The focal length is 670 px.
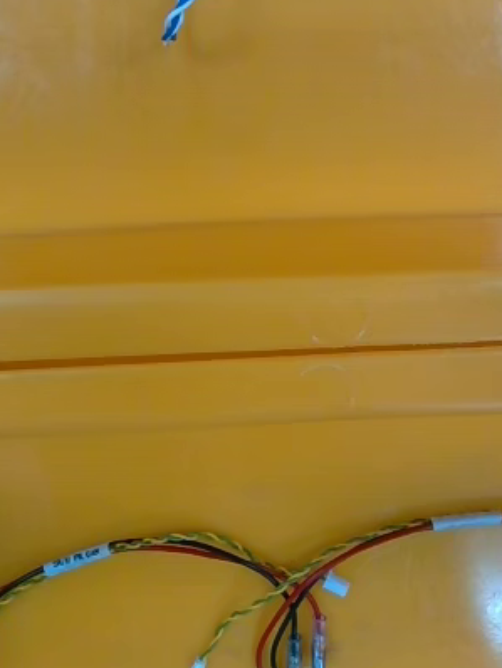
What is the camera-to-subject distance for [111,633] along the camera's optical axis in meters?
0.225

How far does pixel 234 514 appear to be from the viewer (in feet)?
0.706

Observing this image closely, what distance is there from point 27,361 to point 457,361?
8.9 cm

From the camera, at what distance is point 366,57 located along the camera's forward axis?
0.184 meters

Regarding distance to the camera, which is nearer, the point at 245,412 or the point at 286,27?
the point at 245,412

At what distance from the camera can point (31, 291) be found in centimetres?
13.2

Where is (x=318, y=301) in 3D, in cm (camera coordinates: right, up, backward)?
(1.3, 0.6, -13.5)

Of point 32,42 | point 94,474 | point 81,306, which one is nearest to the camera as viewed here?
point 81,306

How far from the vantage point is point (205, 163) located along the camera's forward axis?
0.619 feet

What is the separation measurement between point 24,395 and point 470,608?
0.178 metres

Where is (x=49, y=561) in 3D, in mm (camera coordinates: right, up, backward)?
(-68, -77, -216)

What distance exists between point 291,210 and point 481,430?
3.64 inches

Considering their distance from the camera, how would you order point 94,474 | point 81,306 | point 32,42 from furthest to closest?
point 94,474, point 32,42, point 81,306

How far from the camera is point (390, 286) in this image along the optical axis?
13.5 centimetres

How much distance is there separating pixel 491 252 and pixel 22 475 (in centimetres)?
15.3

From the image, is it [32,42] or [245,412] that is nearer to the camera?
[245,412]

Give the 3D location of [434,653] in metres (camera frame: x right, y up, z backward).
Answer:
(0.067, -0.117, -0.234)

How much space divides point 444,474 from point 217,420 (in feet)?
0.350

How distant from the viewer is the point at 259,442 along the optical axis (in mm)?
209

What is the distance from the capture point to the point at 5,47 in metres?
0.179

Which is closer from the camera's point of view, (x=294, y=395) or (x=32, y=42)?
(x=294, y=395)

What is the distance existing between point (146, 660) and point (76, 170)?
0.169 meters

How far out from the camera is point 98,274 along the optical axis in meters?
0.143
